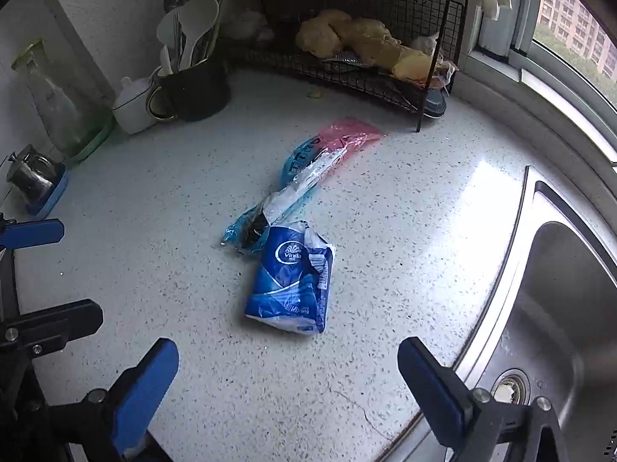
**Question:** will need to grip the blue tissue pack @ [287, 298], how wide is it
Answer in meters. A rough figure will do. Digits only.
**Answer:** 0.05

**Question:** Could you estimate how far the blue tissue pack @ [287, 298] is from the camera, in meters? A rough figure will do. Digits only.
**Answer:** 0.17

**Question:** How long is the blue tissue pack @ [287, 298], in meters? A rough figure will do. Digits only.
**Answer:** 0.08

